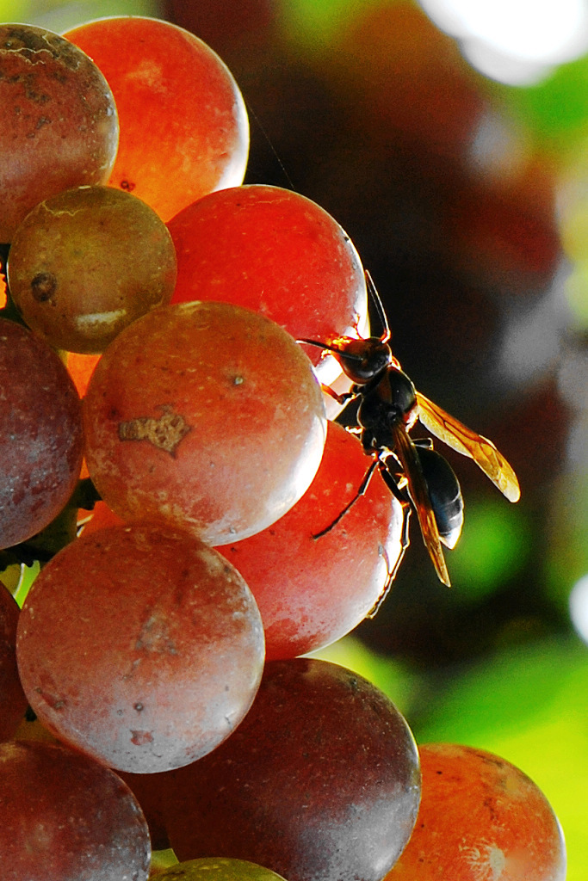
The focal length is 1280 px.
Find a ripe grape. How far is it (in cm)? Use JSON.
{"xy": [140, 647], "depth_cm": 9.4}
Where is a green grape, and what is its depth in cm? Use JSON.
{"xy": [89, 266], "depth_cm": 10.2}
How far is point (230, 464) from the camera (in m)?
0.098
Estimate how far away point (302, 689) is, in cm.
11.0
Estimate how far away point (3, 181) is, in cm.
10.5
